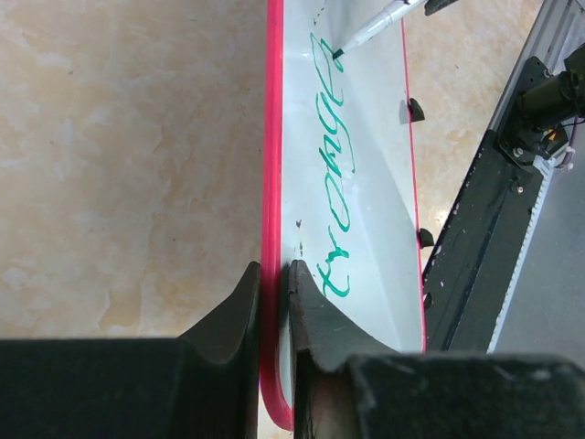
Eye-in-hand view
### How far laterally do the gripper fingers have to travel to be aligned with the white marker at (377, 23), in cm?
right: 5.3

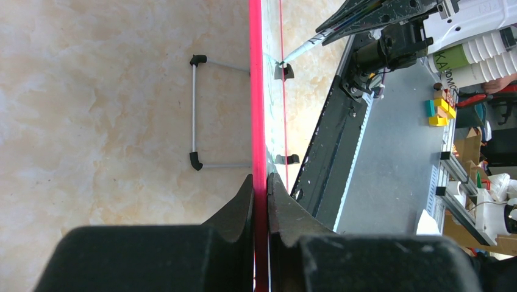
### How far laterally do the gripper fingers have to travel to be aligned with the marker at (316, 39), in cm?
right: 6.2

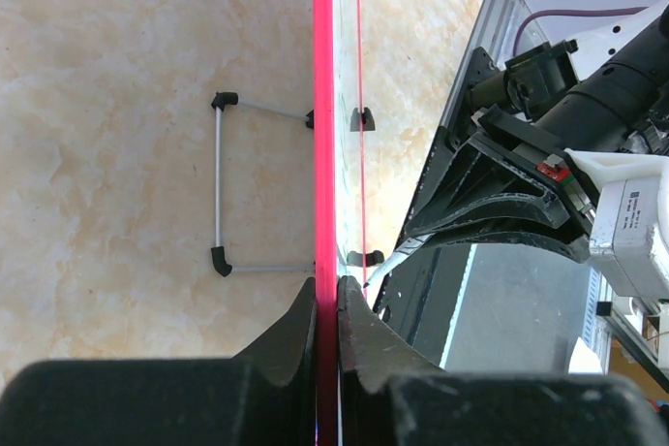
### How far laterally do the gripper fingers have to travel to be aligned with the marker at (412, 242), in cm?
right: 6.2

